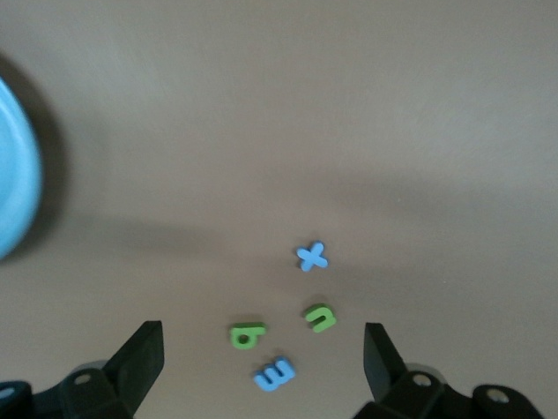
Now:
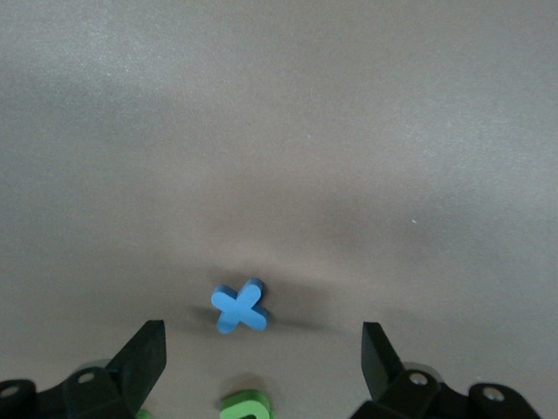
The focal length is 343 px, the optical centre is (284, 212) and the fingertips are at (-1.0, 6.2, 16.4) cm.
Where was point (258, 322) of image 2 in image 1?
[323, 263]
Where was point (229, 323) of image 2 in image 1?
[308, 265]
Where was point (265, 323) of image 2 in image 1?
[327, 263]
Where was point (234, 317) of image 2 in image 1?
[311, 262]
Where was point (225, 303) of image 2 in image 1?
[305, 254]
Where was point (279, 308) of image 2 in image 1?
[333, 254]
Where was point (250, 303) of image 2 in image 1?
[318, 253]
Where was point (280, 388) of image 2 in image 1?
[337, 301]
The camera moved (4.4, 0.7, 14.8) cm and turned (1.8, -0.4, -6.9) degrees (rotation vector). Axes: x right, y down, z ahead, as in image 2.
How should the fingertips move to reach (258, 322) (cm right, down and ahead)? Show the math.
In image 1: (323, 263)
Lens distortion: small
With the camera's turn undone = (323, 263) rotated by (-1.8, 0.4, 6.9) degrees = (319, 279)
Shift in x = 319 - 258 = 61 px
Pixels from centre = 319 - 284 = 35 px
Depth = (focal length · move right - pixels from centre · move ahead) / shift = (343 · 4.4 - 35 · 14.8) / 61 = (1509.2 - 518) / 61 = 991.2 / 61 = 16.2 cm
Right of the camera = (x - centre x) · depth / focal length = (258 - 284) · 16.2 / 343 = -1.2 cm
Down from the camera = (y - centre y) · depth / focal length = (322 - 212) · 16.2 / 343 = 5.2 cm
From the fingertips = (right, down, depth) - fingertips = (-1.2, 5.2, 16.2) - (-1.0, 6.2, 16.4) = (-0.2, -1.0, -0.2) cm
Between the fingers? maybe
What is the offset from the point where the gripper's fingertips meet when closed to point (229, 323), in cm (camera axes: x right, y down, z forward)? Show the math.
In image 1: (308, 265)
Lens distortion: small
With the camera's turn undone = (308, 265) rotated by (-1.8, 0.4, 6.9) degrees = (303, 279)
Shift in x = 303 - 229 = 74 px
Pixels from centre = 303 - 284 = 19 px
Depth = (focal length · move right - pixels from centre · move ahead) / shift = (343 · 4.4 - 19 · 14.8) / 74 = (1509.2 - 281.2) / 74 = 1228 / 74 = 16.6 cm
Right of the camera = (x - centre x) · depth / focal length = (229 - 284) · 16.6 / 343 = -2.7 cm
Down from the camera = (y - centre y) · depth / focal length = (323 - 212) · 16.6 / 343 = 5.4 cm
From the fingertips = (right, down, depth) - fingertips = (-2.7, 5.4, 16.6) - (-1.0, 6.2, 16.4) = (-1.7, -0.8, 0.2) cm
Between the fingers? yes
